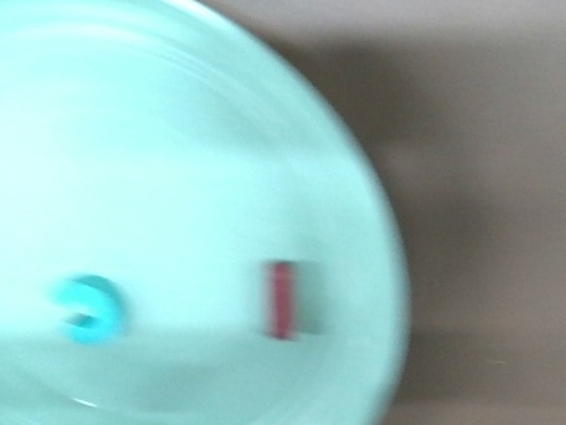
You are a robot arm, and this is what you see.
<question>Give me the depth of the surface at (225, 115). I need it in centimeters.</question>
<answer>about 17 cm</answer>
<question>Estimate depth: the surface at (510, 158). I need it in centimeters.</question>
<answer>about 17 cm</answer>
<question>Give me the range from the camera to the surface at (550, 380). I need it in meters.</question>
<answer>about 0.20 m</answer>
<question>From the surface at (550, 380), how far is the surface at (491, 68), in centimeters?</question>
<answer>about 11 cm</answer>
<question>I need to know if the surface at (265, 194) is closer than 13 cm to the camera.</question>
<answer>no</answer>
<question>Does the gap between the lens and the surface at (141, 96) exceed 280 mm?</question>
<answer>no</answer>
